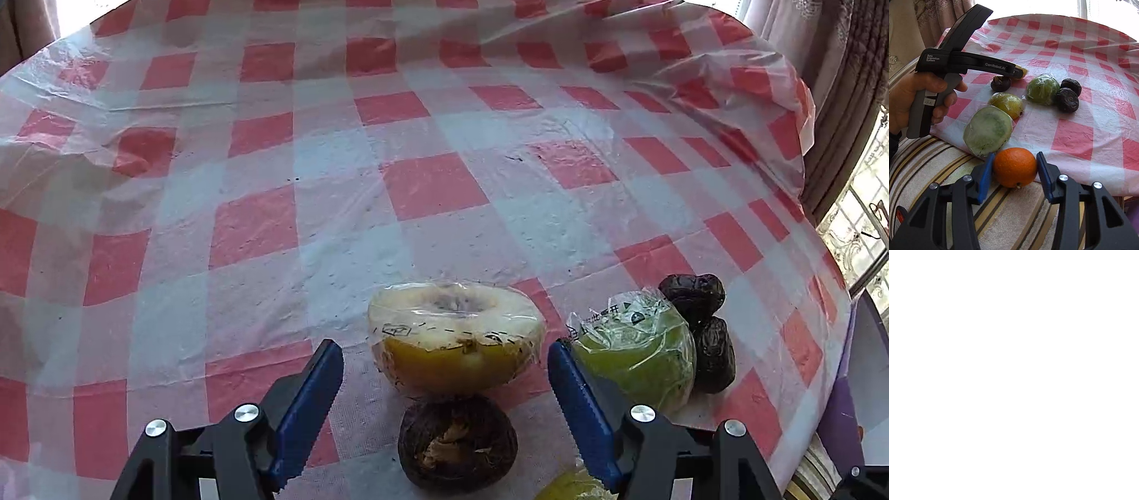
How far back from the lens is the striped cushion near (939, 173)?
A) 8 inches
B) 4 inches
B)
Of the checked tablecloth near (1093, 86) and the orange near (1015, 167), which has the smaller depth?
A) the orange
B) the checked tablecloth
A)
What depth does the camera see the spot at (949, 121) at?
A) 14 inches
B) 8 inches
B)
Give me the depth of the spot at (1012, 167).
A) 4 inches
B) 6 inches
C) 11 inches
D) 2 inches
A)
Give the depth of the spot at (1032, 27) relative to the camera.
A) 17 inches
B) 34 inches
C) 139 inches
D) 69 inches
A)
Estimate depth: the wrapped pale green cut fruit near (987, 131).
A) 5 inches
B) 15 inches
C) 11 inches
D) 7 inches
A)
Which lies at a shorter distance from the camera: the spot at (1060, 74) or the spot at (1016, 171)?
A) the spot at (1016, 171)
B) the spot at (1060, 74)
A)
